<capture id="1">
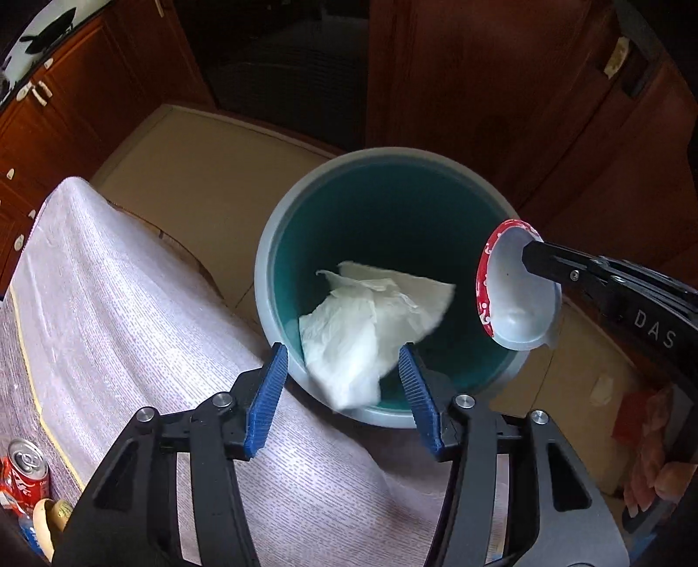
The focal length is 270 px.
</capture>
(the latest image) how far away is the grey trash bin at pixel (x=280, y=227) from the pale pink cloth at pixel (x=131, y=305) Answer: 0.124 metres
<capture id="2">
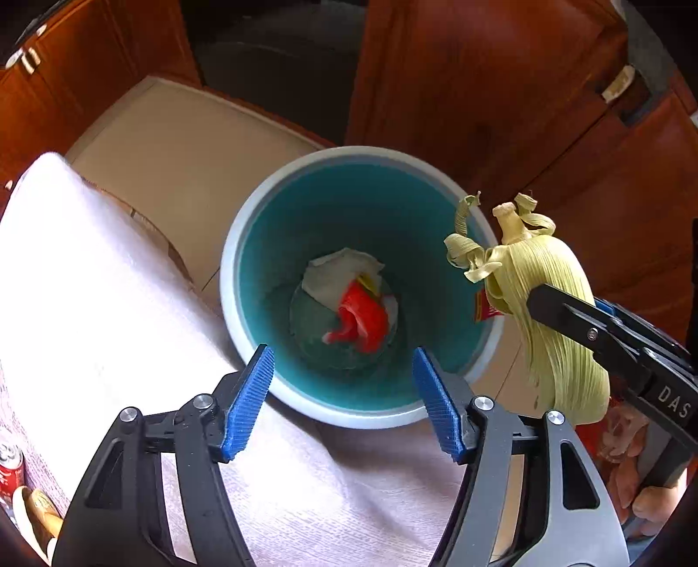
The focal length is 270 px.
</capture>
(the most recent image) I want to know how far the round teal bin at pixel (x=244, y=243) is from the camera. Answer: 0.238 metres
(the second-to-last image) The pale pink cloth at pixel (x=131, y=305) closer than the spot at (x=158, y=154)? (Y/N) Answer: Y
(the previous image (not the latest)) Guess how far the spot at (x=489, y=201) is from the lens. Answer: 0.207 metres
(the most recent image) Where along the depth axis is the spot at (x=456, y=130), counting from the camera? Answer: 0.379 metres
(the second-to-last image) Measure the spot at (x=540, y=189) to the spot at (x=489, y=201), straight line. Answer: 0.286 metres
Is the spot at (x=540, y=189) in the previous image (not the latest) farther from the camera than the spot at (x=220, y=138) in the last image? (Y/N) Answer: N
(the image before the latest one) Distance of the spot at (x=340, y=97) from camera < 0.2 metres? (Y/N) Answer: N
